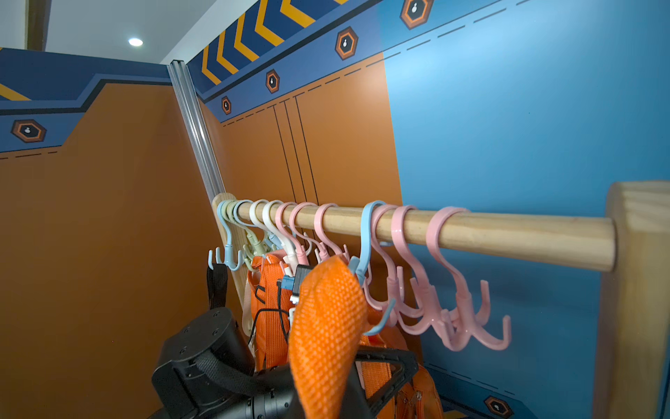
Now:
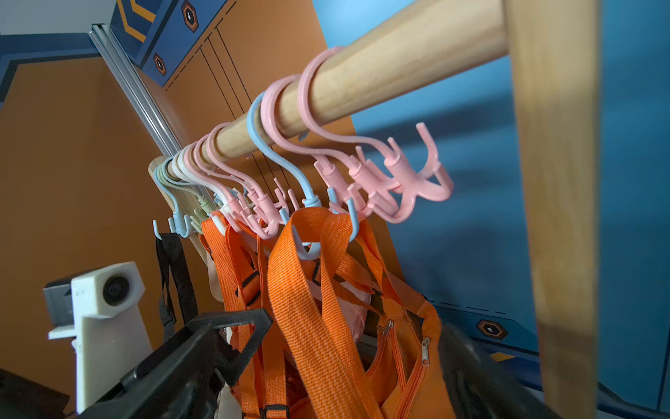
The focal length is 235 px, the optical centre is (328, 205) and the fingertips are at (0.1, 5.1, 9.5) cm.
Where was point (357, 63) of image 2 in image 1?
[497, 236]
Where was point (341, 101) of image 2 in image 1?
[473, 248]
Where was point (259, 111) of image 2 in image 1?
[381, 219]
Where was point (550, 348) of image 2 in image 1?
out of view
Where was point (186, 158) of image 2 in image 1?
[278, 215]
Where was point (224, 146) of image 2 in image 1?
[331, 225]
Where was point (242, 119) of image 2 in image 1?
[358, 214]
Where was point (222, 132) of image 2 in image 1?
[331, 214]
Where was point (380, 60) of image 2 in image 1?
[516, 243]
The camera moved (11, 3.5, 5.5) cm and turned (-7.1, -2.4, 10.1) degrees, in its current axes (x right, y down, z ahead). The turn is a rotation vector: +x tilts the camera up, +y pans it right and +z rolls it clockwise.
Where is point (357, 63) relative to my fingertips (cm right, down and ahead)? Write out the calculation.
Same point in image 1: (497, 236)
Lens distortion: small
With the camera's turn undone = (497, 236) rotated by (7.1, 2.4, -10.1) degrees = (513, 176)
Parallax in x = 513 - 357 = 156 px
Pixels from centre = 513 - 328 = 185 px
Depth = (focal length * move right - pixels from centre * move ahead) / parallax = (235 * 11 - 185 * 5.5) / 156 = (2585 - 1017.5) / 156 = 1567.5 / 156 = 10.0 cm
Right of the camera: about 1.3 cm
Down from the camera: about -5.6 cm
Offset = (right, down, depth) - fingertips = (1.3, -5.6, 10.0) - (0.1, 5.1, 9.5) = (1.2, -10.7, 0.5) cm
Between the fingers? no
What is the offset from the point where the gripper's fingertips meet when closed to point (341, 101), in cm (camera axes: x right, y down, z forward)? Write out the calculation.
Same point in image 1: (473, 248)
Lens distortion: small
With the camera's turn undone = (473, 248) rotated by (7.1, 2.4, -10.1) degrees = (489, 192)
Parallax in x = 489 - 341 = 148 px
Pixels from centre = 489 - 328 = 161 px
Depth = (focal length * move right - pixels from centre * move ahead) / parallax = (235 * 11 - 161 * 5.5) / 148 = (2585 - 885.5) / 148 = 1699.5 / 148 = 11.5 cm
Right of the camera: about 0.7 cm
Down from the camera: about -4.7 cm
Offset = (right, down, depth) - fingertips = (0.7, -4.7, 11.5) - (0.1, 5.1, 9.5) = (0.6, -9.8, 2.0) cm
Between the fingers? no
